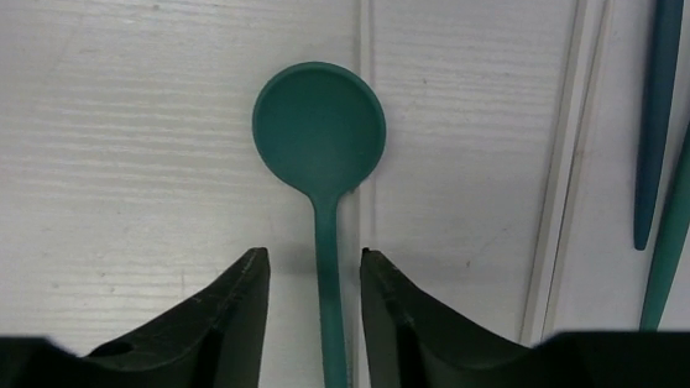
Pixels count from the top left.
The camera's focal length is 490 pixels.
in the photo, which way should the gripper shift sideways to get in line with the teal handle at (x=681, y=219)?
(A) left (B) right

B

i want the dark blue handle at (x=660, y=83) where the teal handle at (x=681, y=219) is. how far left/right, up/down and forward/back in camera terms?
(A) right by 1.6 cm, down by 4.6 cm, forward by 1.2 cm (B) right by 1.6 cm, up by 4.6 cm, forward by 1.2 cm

A

